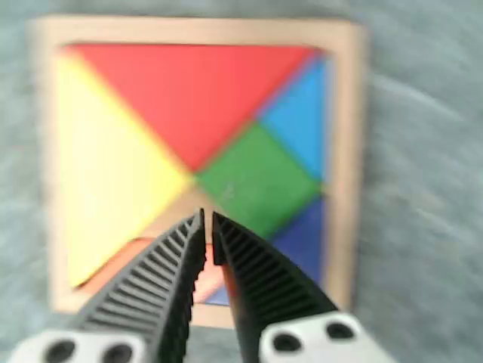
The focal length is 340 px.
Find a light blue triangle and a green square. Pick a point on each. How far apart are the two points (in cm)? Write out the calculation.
Light blue triangle: at (294, 116), depth ≈ 12.7 cm
Green square: at (253, 181), depth ≈ 13.0 cm
Gap across the image ≈ 2.8 cm
Depth gap = 13.0 − 12.7 = 0.3 cm
Total distance = √(gap across the image² + depth gap²) = √(2.8² + 0.3²) = 2.8 cm
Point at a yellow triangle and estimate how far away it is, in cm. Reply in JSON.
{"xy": [118, 175], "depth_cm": 13.3}
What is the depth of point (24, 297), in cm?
15.1
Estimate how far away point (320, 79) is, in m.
0.126
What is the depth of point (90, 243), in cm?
13.8
